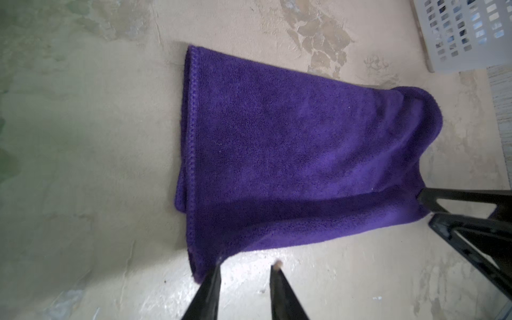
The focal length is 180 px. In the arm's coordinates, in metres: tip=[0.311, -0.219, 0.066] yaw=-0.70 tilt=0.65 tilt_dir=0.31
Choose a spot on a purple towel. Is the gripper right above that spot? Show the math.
Purple towel: at (303, 149)
Spot straight below the gripper: (221, 230)
Error right in the picture ≈ 0.077 m
Error up in the picture ≈ 0.061 m
Picture right, in the arm's axes = (cos(yaw), sin(yaw)) = (cos(-0.70), sin(-0.70)) = (0.765, -0.644)
Picture up, in the arm's axes = (-sin(yaw), cos(yaw)) = (0.644, 0.765)
Move = error right * picture right + error up * picture up = 0.077 * (0.765, -0.644) + 0.061 * (0.644, 0.765) = (0.098, -0.003) m
Goal = tip + move = (0.311, -0.219) + (0.098, -0.003) = (0.409, -0.222) m
Length of the move = sqrt(0.098^2 + (-0.003)^2) = 0.098 m
Lined up (within 0.02 m)? 0.098 >= 0.02, so no
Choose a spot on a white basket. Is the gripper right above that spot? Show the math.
White basket: at (447, 22)
Spot straight below the gripper: (221, 230)
Error right in the picture ≈ 0.329 m
Error up in the picture ≈ 0.239 m
Picture right, in the arm's axes = (cos(yaw), sin(yaw)) = (cos(-0.70), sin(-0.70)) = (0.765, -0.644)
Picture up, in the arm's axes = (-sin(yaw), cos(yaw)) = (0.644, 0.765)
Move = error right * picture right + error up * picture up = 0.329 * (0.765, -0.644) + 0.239 * (0.644, 0.765) = (0.406, -0.029) m
Goal = tip + move = (0.311, -0.219) + (0.406, -0.029) = (0.717, -0.248) m
Length of the move = sqrt(0.406^2 + (-0.029)^2) = 0.407 m
Lined up (within 0.02 m)? 0.407 >= 0.02, so no
